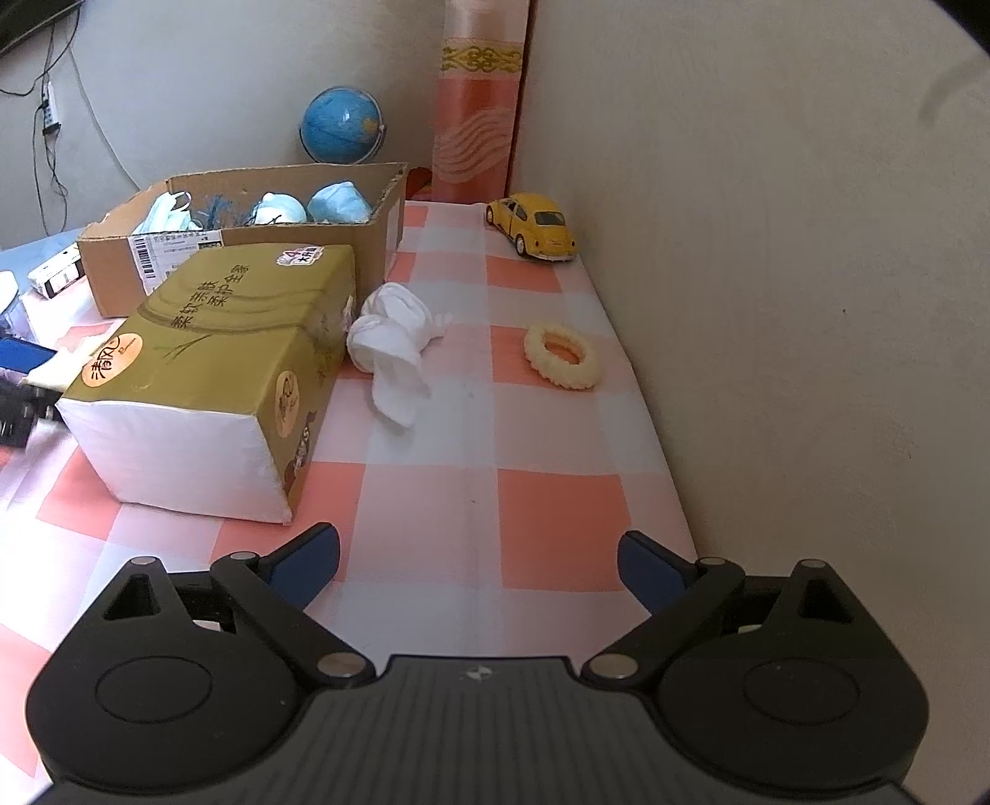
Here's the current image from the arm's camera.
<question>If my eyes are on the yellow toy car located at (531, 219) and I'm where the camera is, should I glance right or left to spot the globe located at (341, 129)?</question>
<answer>left</answer>
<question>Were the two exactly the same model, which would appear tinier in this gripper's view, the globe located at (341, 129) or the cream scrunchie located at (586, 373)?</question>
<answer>the globe</answer>
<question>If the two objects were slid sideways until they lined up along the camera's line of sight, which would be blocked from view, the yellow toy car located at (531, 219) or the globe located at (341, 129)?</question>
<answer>the globe</answer>
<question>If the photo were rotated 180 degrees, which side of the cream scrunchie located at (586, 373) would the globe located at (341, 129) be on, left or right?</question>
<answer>right</answer>
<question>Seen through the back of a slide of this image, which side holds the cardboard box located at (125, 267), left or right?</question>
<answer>right</answer>
